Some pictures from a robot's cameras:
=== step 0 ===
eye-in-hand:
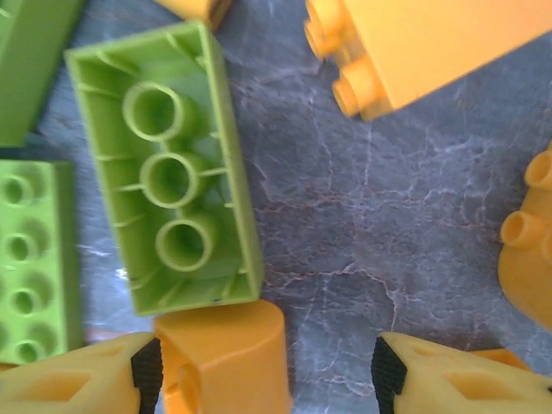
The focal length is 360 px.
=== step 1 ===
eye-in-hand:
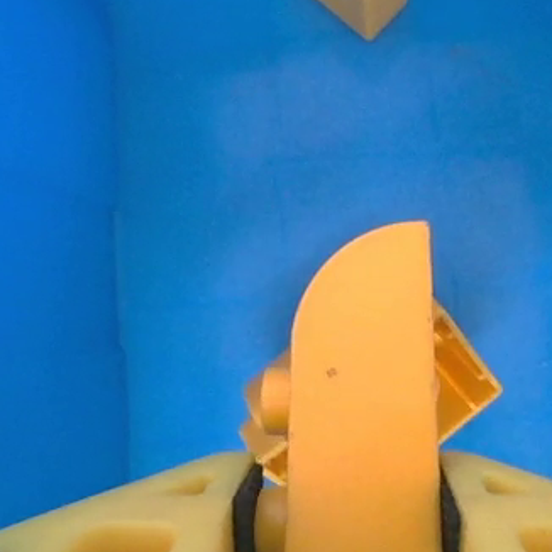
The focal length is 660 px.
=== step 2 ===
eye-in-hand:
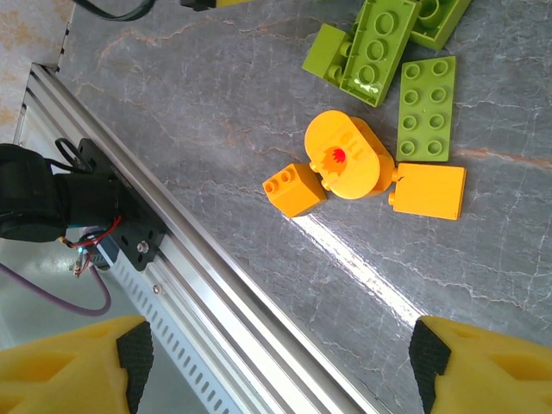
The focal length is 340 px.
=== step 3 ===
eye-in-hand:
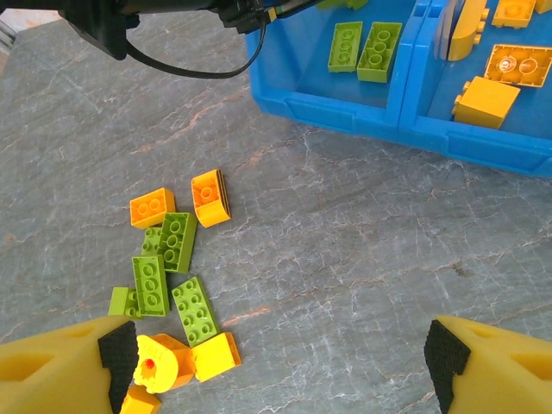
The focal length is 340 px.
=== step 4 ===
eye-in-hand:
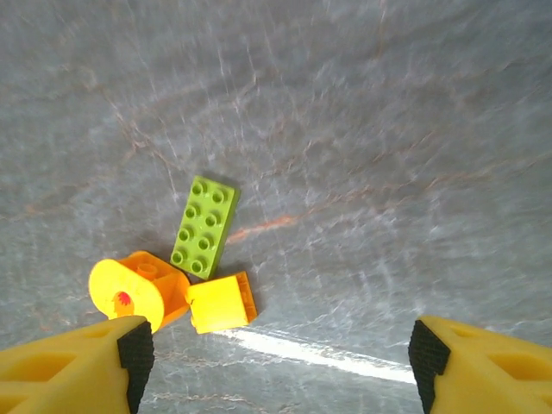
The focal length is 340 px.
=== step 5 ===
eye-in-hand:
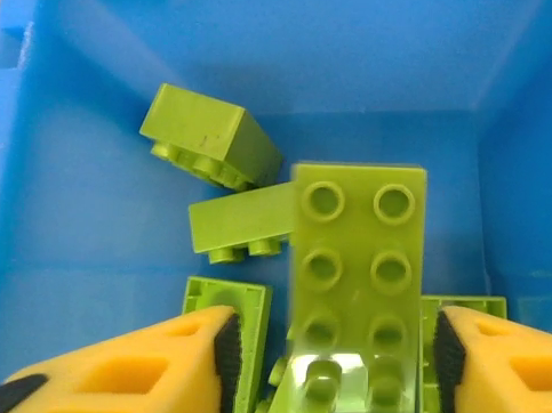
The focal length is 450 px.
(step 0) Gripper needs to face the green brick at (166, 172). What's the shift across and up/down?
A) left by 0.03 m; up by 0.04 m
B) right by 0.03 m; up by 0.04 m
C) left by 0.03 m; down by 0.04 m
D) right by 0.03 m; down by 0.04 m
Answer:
A
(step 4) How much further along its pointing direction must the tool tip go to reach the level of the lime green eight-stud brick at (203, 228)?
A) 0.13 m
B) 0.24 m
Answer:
A
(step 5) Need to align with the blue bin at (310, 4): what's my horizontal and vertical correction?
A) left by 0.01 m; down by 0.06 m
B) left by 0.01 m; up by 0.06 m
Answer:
B
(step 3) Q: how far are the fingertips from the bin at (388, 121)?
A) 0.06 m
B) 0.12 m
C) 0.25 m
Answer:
C
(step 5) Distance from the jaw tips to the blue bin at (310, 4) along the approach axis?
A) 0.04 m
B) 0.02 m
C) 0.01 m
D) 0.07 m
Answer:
D
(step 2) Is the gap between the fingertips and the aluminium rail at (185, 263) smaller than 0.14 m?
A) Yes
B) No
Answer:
B
